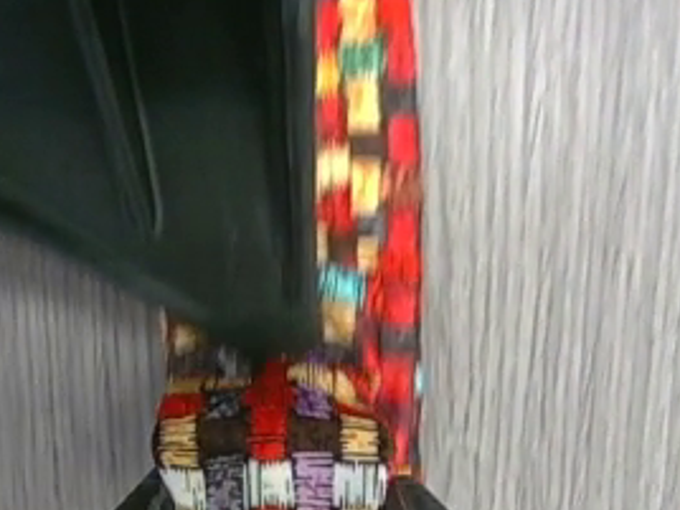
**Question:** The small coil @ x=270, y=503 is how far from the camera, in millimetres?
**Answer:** Roughly 136 millimetres

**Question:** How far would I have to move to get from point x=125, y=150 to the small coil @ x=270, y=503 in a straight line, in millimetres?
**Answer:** Roughly 51 millimetres

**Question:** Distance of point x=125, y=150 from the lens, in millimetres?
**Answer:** Roughly 125 millimetres

